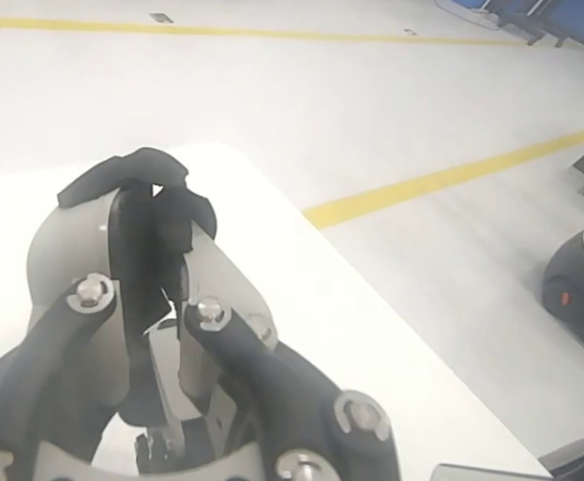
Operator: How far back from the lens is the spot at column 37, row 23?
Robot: approximately 172.1 centimeters
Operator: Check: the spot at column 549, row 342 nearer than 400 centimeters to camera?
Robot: yep
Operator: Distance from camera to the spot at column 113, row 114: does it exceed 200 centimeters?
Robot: nope
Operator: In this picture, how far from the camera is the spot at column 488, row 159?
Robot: approximately 297.7 centimeters
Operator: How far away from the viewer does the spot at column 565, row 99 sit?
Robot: approximately 477.2 centimeters
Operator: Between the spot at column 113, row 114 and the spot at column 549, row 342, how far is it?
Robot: approximately 188.6 centimeters
